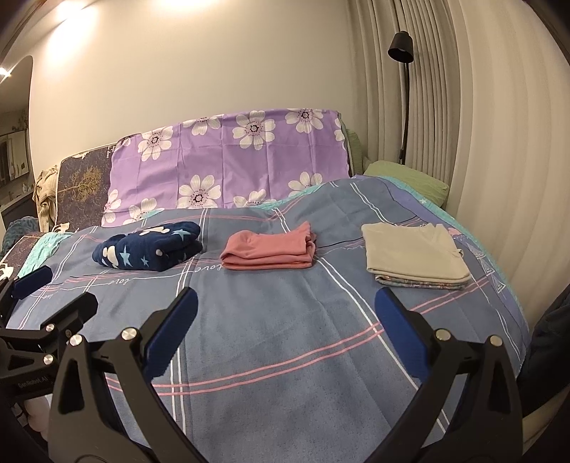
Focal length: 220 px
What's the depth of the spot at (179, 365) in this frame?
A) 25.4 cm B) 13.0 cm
A
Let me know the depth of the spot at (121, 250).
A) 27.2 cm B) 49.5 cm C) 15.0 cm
B
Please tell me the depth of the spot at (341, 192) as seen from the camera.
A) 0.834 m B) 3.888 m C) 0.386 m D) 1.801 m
A
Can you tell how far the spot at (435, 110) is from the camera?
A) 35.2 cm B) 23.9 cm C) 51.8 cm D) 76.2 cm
D
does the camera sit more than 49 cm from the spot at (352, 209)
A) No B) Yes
B
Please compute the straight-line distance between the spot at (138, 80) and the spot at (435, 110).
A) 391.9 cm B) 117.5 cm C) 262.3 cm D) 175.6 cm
D
